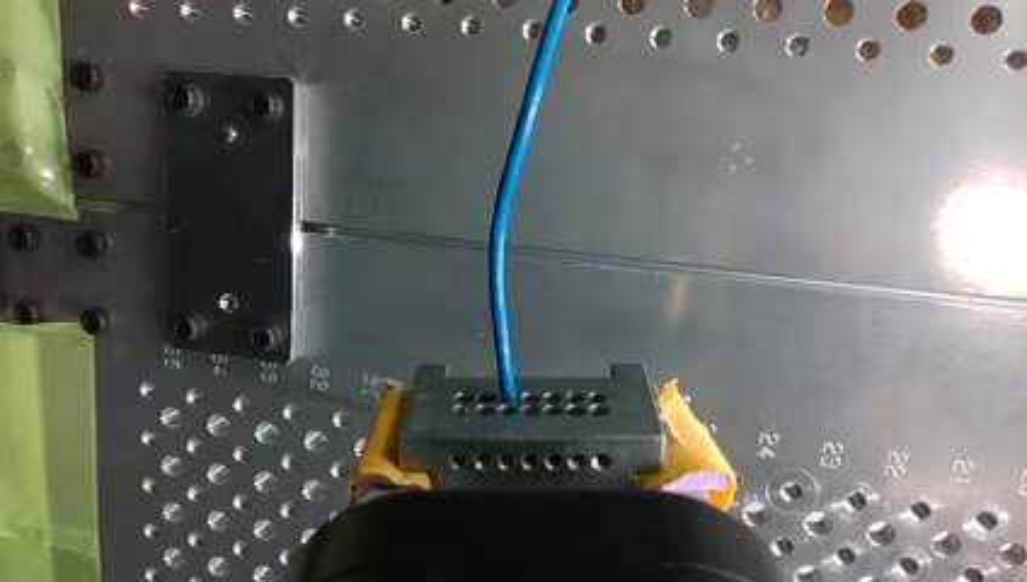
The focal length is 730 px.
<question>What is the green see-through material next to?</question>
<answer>The left edge of the photo</answer>
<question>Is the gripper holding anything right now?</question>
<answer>Yes, it has a dark grey block with rows of small holes between its jaws.</answer>
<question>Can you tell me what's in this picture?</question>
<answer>A robot gripper with orange-padded jaws is above a grey metal surface full of holes, with a dark block that has a blue cable coming out of it and a black plate off to the left.</answer>
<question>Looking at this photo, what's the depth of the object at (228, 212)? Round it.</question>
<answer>The object at (228, 212) sits about 0.26 metres away.</answer>
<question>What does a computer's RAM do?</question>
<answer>It temporarily stores the data and programs the computer is using at the moment.</answer>
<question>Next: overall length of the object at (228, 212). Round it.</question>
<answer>0.10 metres.</answer>
